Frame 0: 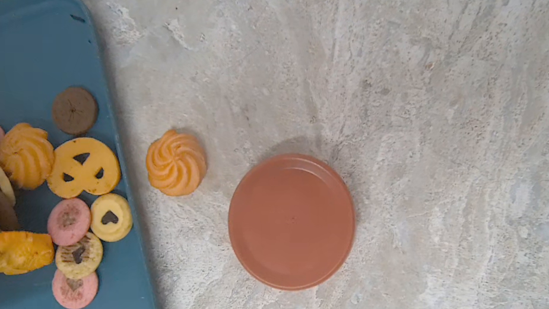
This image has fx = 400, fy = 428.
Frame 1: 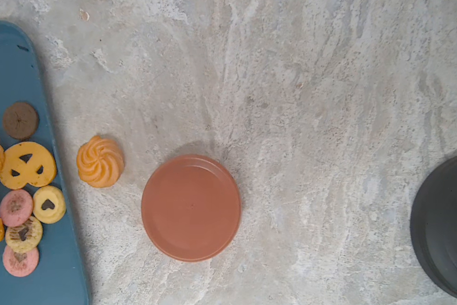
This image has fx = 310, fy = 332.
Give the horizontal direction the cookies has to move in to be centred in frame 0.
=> right
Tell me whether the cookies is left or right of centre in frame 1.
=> left
